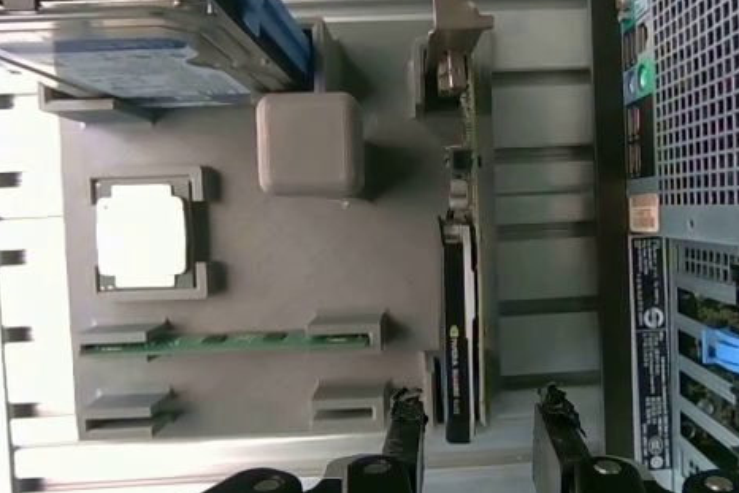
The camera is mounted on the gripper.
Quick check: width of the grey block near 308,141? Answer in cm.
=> 3.0
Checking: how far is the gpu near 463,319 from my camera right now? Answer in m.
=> 0.246
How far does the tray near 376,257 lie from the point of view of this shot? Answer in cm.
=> 32.0
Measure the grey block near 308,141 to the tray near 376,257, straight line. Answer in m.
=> 0.148
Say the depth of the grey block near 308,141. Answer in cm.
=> 17.8
